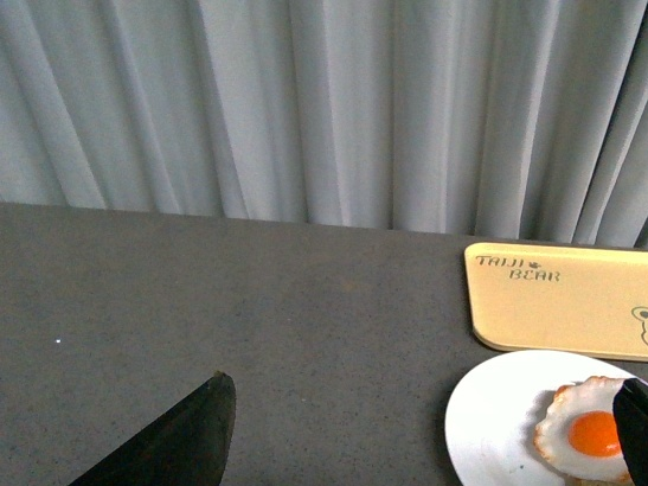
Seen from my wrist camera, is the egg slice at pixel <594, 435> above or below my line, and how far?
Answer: 196 mm down
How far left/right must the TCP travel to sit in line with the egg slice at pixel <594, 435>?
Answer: 150 mm right
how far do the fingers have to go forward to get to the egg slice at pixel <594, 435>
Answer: 169 mm
